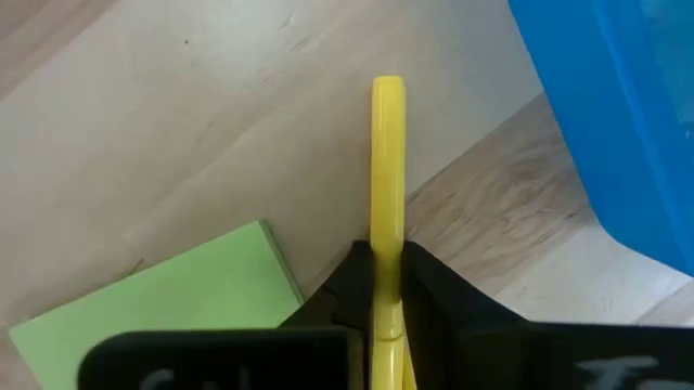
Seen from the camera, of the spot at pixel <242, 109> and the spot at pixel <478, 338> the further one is the spot at pixel <242, 109>.
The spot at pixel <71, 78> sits 86 millimetres from the camera.
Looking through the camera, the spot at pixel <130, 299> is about 96 millimetres away.
